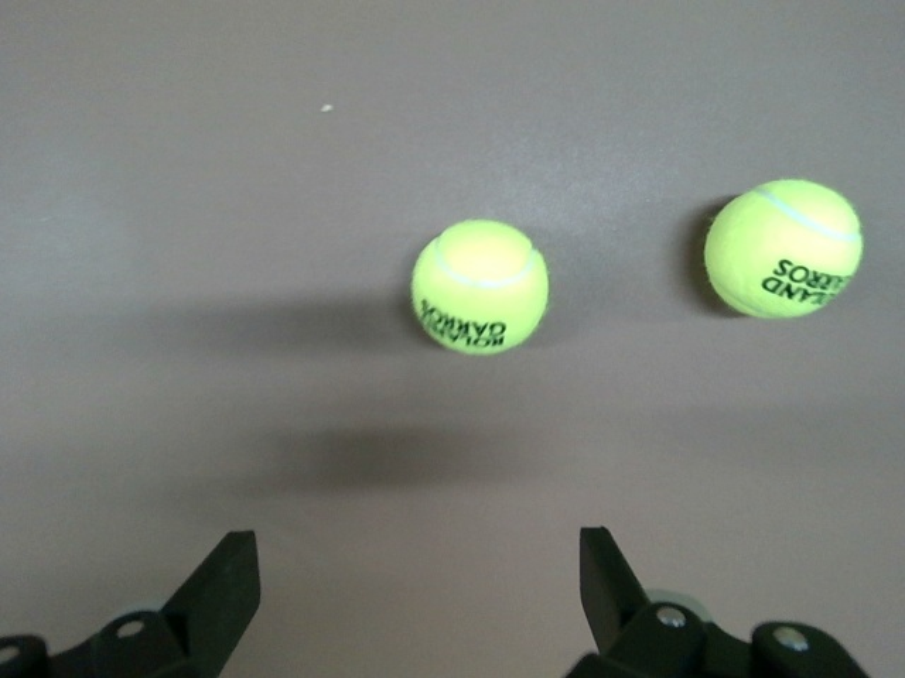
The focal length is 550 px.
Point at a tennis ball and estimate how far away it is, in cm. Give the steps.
Position in the image: (478, 276)
Edge pixels: (412, 287), (547, 287)
Apparent size = 547 - 412 = 135 px
True size ≈ 6.6 cm
Depth = focal length * true size / apparent size = 550 * 6.6 / 135 = 26.9 cm
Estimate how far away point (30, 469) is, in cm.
32.2
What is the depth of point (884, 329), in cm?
31.2
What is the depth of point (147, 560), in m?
0.329
